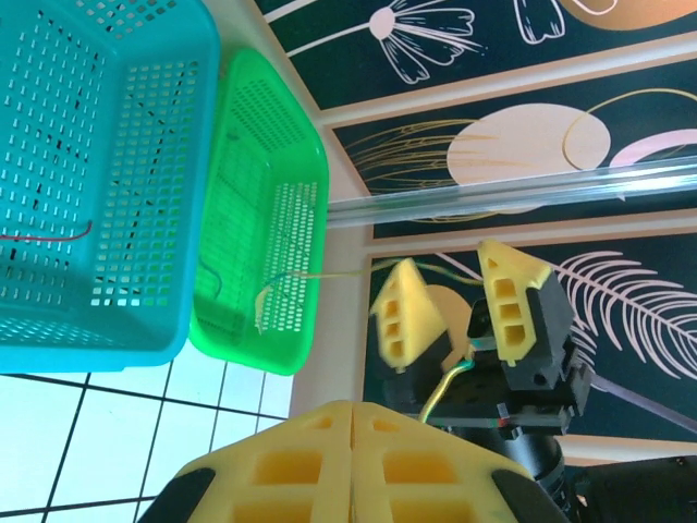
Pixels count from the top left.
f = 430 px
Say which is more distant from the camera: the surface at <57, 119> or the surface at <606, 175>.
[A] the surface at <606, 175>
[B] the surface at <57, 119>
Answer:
A
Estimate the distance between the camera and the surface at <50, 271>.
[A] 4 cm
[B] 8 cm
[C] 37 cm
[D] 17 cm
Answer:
C
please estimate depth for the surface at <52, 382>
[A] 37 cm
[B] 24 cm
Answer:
A
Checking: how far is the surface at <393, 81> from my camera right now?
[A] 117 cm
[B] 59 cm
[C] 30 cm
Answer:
B
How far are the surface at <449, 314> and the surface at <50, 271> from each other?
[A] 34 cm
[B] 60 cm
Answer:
B
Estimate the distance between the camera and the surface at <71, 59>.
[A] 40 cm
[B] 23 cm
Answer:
A
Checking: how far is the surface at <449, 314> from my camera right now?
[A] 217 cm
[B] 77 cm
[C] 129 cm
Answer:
B
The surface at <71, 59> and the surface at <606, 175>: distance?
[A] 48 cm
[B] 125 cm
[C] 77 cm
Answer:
C
